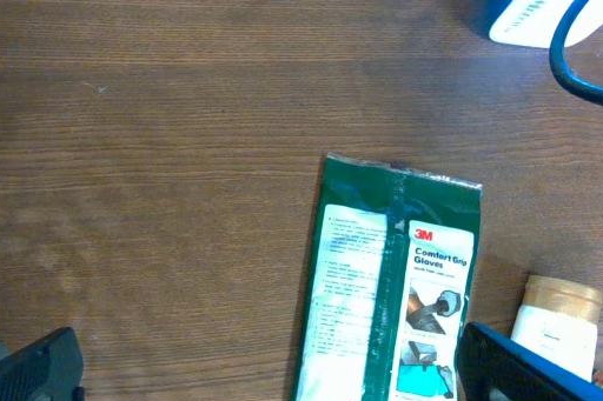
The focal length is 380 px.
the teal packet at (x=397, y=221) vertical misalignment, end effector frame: Down: 7.4 cm
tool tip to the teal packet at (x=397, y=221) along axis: 21.0 cm
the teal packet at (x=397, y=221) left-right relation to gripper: Right
